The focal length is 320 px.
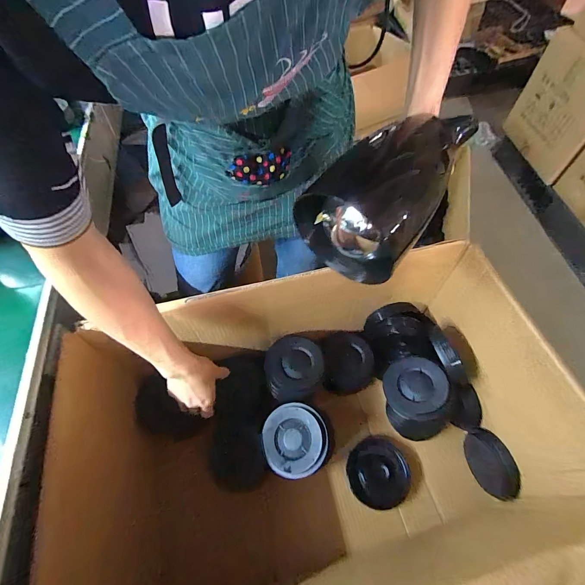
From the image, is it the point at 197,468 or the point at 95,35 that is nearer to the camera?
the point at 95,35

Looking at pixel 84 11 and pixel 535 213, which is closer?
pixel 84 11

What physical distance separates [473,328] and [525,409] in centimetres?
15.5

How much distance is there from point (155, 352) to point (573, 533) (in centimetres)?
66.4

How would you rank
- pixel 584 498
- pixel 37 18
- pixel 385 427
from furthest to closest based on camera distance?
pixel 385 427 → pixel 584 498 → pixel 37 18

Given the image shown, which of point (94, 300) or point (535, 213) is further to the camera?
point (535, 213)

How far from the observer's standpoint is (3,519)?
331mm

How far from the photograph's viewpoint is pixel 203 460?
2.132ft

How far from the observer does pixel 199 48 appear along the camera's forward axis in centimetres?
20.1

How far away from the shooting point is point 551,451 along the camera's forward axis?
506 millimetres

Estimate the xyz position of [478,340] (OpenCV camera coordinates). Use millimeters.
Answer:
(352, 91, 604)

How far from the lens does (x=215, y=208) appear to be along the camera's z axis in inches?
21.72

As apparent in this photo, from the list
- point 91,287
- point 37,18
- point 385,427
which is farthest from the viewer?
point 385,427

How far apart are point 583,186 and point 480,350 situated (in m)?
1.151

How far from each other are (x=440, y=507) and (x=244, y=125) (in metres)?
0.772

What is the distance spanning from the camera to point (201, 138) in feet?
1.453

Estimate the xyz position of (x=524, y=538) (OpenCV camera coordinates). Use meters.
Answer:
(0.392, 0.415, 0.540)

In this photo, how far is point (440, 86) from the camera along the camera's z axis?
37.9 cm

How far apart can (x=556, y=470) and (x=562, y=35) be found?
5.565ft

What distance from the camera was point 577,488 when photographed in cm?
46.7

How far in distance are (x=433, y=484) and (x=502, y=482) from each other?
125 mm

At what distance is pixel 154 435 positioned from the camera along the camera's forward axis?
0.619 m

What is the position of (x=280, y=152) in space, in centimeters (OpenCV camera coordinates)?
(-1.8, -20.3, 46.5)
